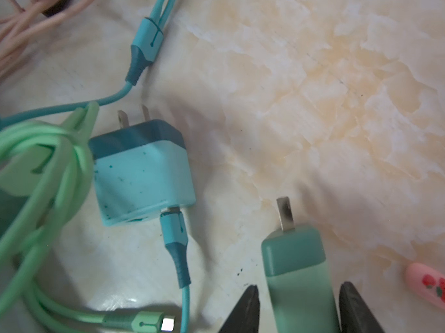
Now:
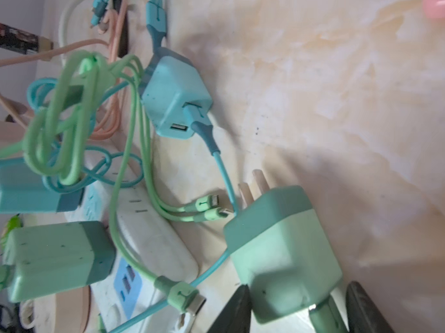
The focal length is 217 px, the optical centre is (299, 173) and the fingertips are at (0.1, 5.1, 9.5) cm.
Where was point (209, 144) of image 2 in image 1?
[181, 273]
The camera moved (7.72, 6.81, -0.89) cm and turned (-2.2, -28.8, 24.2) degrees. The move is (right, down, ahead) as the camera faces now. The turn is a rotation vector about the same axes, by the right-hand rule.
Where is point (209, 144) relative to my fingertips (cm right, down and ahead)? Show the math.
In image 1: (181, 273)
Lens distortion: small
Corrected for the turn = (181, 273) rotated by (2.2, 28.8, -24.2) degrees = (341, 269)
Disparity in x = 341 - 209 = 132 px
Pixels from centre = 341 - 299 = 42 px
Depth = (focal length * move right - pixels from centre * move ahead) / disparity = (217 * 7.72 - 42 * (-0.89)) / 132 = (1675.24 - (-37.38)) / 132 = 1712.62 / 132 = 13.0 cm
Right of the camera = (x - centre x) * depth / focal length = (209 - 299) * 13.0 / 217 = -5.4 cm
Down from the camera = (y - centre y) * depth / focal length = (144 - 173) * 13.0 / 217 = -1.7 cm
From the fingertips = (right, down, depth) - fingertips = (-5.4, -1.7, 13.0) - (0.1, 5.1, 9.5) = (-5.5, -6.8, 3.5) cm
Is that point where the fingertips would close? no
